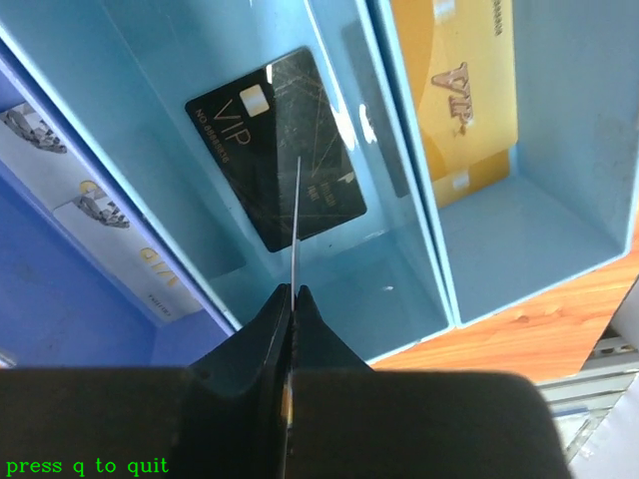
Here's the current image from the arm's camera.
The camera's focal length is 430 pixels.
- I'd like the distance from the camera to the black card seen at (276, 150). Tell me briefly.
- Roughly 186 mm.
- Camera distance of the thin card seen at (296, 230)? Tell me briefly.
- About 211 mm.
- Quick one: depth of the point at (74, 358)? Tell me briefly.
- Around 184 mm.
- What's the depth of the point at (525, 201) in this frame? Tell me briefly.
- That's 207 mm.
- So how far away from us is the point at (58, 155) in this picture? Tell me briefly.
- Somewhere near 174 mm.
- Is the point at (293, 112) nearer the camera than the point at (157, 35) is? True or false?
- False.
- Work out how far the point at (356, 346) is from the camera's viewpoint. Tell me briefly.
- Close to 183 mm.
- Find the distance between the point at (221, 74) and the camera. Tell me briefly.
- Estimated at 165 mm.
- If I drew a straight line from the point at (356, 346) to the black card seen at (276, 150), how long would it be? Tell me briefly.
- It comes to 91 mm.
